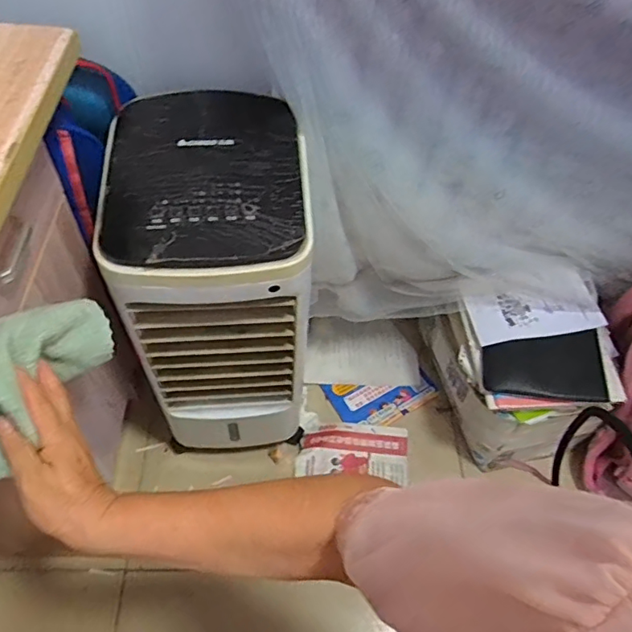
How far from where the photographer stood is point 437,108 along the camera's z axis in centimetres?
69.6

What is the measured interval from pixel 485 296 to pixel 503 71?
1.297 ft

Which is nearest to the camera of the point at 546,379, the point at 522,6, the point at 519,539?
the point at 519,539

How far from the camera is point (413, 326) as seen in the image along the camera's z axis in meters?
1.16

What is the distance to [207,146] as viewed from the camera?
622 millimetres

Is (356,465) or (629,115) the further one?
(356,465)

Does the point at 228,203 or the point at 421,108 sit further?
the point at 421,108

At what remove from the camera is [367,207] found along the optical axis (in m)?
0.78

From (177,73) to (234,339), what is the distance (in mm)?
381

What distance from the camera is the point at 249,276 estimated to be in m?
0.56

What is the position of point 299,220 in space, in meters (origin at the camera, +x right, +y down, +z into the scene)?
(-0.018, -0.105, 0.579)

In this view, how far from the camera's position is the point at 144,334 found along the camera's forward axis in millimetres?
677

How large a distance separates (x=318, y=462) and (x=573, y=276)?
0.58 m

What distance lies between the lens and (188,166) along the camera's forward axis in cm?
60.2

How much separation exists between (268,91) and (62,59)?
0.27m

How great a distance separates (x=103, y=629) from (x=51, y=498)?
0.60m

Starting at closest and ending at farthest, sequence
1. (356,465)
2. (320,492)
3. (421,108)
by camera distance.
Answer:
(320,492)
(421,108)
(356,465)

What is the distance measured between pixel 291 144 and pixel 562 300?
1.877ft

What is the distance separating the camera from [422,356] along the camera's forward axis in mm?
1160

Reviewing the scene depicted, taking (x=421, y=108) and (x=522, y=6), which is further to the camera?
(x=421, y=108)

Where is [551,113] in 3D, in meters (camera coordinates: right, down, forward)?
(0.317, -0.272, 0.707)

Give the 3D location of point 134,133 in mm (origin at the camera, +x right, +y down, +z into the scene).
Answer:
(-218, -220, 623)

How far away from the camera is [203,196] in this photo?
58.2cm
